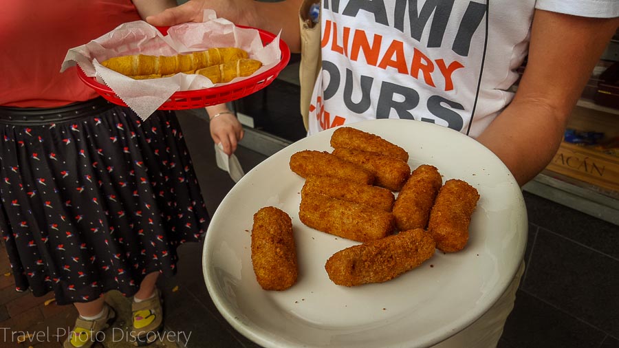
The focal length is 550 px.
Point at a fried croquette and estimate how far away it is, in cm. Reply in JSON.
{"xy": [379, 258], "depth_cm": 44.5}
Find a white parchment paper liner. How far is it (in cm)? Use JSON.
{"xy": [166, 47], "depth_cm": 69.0}
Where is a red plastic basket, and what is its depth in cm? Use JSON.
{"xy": [212, 91], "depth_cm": 56.1}
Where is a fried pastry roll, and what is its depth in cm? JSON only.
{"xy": [172, 61], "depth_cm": 65.7}
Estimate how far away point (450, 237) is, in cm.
44.0
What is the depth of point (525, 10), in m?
0.471
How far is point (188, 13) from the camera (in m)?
0.667
